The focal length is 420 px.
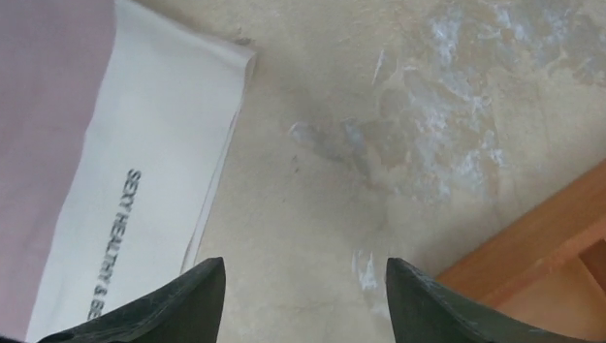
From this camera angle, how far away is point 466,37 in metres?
0.218

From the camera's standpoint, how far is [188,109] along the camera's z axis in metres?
0.231

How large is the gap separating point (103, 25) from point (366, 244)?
0.188 meters

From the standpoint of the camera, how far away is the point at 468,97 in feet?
0.722

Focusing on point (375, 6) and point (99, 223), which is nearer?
point (375, 6)

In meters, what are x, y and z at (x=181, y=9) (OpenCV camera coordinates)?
(-0.066, -0.088, 0.226)

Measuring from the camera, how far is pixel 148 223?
23.8 cm

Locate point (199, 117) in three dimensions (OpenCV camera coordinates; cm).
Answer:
(-5.7, -2.9, 23.1)

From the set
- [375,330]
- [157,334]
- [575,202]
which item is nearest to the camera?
[157,334]

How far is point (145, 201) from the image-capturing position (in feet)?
0.777

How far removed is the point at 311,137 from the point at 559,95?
13.3cm

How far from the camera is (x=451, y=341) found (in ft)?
0.257

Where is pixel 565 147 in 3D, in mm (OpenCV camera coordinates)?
(139, -13, 219)

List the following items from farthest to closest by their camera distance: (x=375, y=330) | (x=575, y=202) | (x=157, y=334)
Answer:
1. (x=375, y=330)
2. (x=575, y=202)
3. (x=157, y=334)

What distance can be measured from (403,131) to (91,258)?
18.9cm

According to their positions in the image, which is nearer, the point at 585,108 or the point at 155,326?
the point at 155,326

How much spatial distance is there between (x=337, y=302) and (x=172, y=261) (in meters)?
0.096

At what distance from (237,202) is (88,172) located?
86 mm

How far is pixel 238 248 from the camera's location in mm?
236

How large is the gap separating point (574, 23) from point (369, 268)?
0.169 meters

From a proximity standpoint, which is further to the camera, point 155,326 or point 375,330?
point 375,330

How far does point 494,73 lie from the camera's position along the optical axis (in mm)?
218

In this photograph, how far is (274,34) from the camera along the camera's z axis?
224 millimetres
